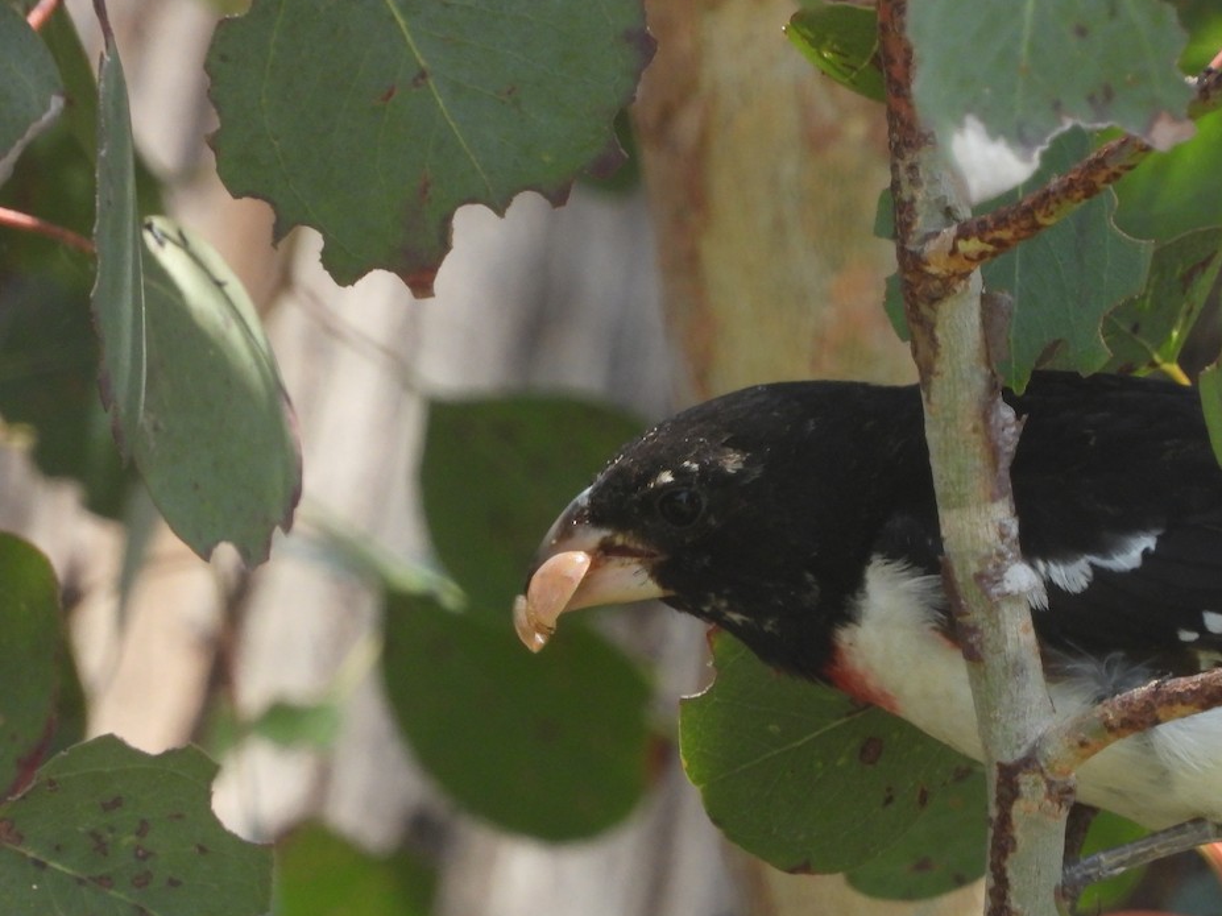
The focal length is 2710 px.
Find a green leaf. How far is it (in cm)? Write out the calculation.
Pixel: (119, 260)
Opposite edges: (112, 45), (125, 452)
Apparent size = sqrt((125 - 112)**2 + (452 - 45)**2) = 407 px
Actual size ~ 5.2 cm
Depth = focal length * actual size / apparent size = 2710 * 5.2 / 407 = 34.6 cm
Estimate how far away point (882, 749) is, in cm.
43.8
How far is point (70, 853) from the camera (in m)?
0.374
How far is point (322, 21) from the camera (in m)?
0.357
